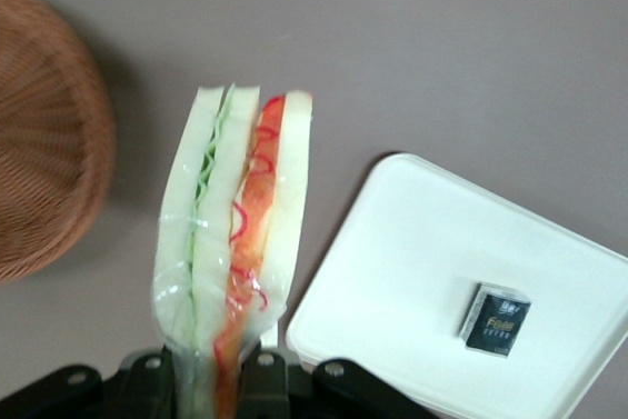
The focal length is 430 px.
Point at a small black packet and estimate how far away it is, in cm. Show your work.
Pixel: (495, 319)
Opposite edges: (482, 350), (506, 289)
Apparent size = √((506 − 482)² + (350 − 289)²) = 66 px
Actual size ≈ 7.7 cm
Distance from the camera = focal length × actual size ÷ apparent size = 430 × 7.7 ÷ 66 = 50.2 cm
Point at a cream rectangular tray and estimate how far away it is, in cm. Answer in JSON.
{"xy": [417, 263], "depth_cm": 48.5}
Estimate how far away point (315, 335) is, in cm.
49.9
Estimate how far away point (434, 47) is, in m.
0.439
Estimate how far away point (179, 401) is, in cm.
11.4
